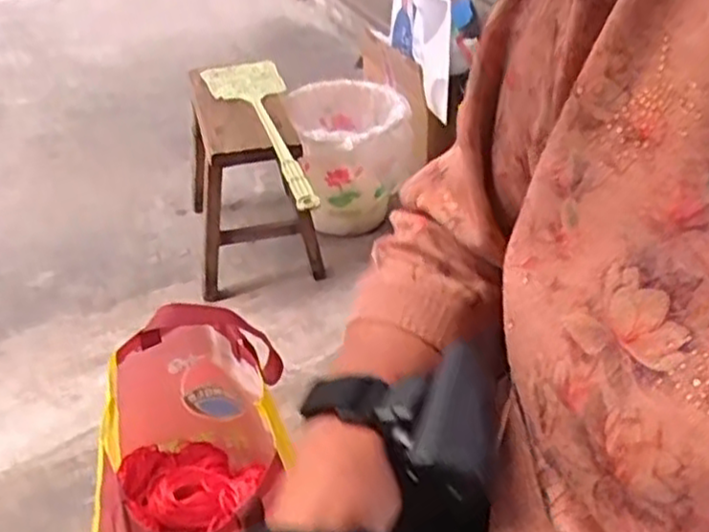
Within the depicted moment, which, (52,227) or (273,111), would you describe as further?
(52,227)

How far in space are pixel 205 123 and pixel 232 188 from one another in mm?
275

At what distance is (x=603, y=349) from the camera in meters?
0.254

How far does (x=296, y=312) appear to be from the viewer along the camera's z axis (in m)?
1.200

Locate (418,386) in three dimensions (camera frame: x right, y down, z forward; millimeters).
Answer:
(28, 52, 327)

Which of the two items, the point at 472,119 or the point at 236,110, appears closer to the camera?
the point at 472,119

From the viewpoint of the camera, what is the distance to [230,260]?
52.82 inches

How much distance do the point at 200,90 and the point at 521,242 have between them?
3.207 ft

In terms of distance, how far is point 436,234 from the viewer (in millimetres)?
392

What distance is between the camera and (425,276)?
1.252ft

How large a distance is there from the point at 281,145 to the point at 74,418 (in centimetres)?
47.7

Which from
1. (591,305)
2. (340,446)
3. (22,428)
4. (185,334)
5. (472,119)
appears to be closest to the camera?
(591,305)

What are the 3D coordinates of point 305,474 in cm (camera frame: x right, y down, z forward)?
(-2.0, 8.6, 31.3)

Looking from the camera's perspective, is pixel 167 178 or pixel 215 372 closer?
pixel 215 372

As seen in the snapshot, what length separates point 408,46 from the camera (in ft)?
4.357

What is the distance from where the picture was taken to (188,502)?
77.1 centimetres

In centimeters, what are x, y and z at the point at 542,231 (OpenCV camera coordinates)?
(7.1, -1.3, 28.5)

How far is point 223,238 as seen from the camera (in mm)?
1191

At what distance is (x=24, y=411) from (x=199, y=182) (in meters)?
0.437

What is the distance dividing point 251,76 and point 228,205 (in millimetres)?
258

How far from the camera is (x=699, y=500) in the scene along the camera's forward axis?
0.227 m

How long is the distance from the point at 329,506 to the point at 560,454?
92mm

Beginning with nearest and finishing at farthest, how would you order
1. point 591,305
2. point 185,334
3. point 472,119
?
point 591,305 → point 472,119 → point 185,334
